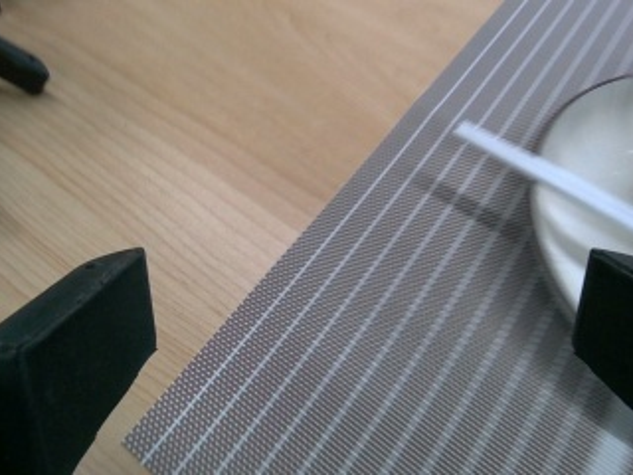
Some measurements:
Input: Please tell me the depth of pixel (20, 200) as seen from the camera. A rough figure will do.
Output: It's 9 inches away.
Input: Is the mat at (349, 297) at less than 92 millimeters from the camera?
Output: No.
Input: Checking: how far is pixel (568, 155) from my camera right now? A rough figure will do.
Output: Approximately 8 inches.
